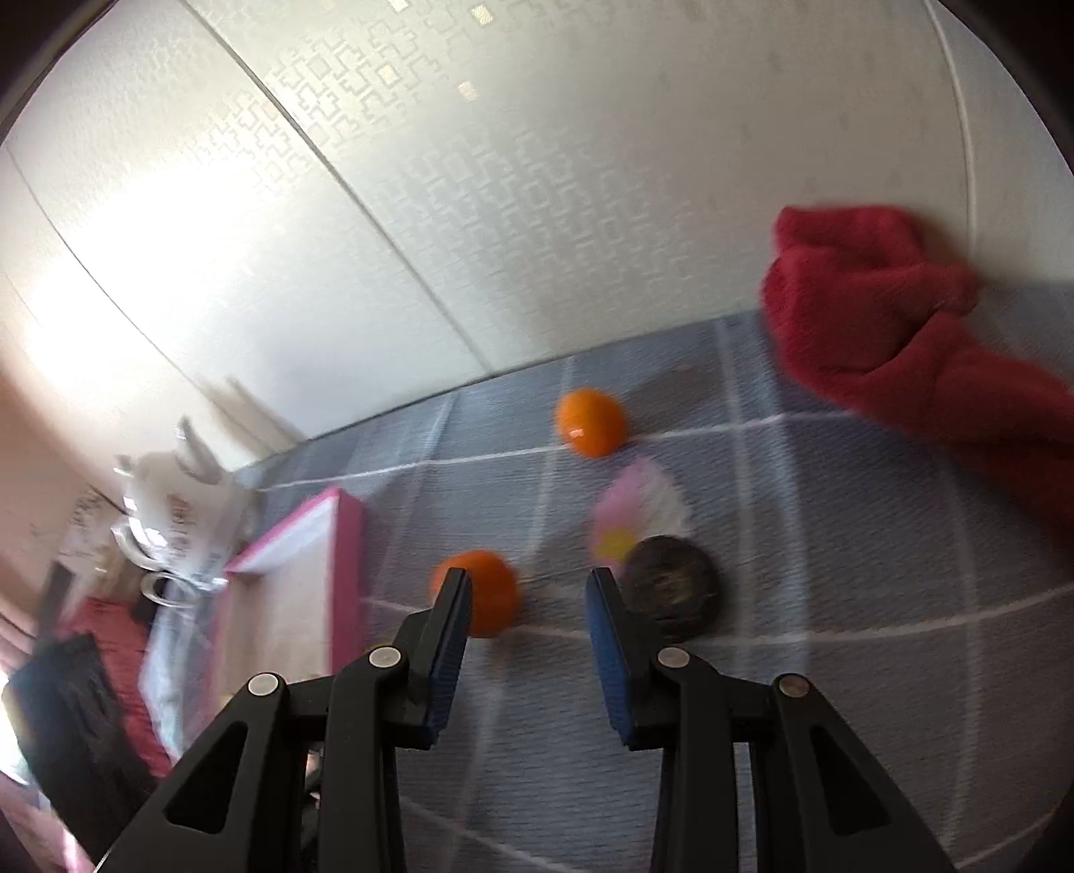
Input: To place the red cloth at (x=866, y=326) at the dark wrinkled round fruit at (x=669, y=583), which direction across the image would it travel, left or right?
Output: Left
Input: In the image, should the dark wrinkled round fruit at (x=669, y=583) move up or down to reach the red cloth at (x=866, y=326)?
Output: Up
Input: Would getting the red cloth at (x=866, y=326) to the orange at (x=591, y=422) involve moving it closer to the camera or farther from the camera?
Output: Farther
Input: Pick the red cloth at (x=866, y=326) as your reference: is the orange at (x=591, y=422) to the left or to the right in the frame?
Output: Left
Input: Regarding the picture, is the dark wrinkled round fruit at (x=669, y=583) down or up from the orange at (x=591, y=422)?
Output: Down
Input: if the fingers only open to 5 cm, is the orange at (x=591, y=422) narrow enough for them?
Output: Yes
